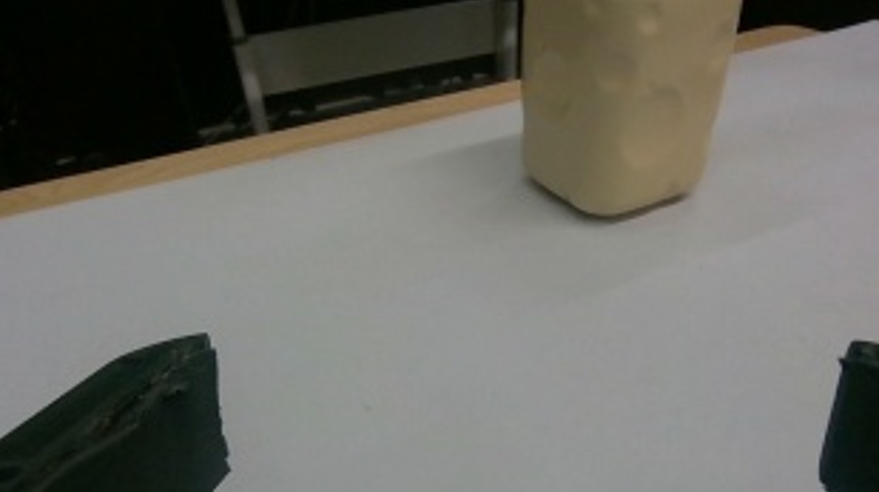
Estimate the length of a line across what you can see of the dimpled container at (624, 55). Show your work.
True size ≈ 9.7 cm
Edge pixels: (524, 106), (718, 106)
Apparent size = 718 − 524 = 194 px
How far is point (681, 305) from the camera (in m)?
0.27
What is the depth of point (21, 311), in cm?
28.7
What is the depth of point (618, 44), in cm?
26.6
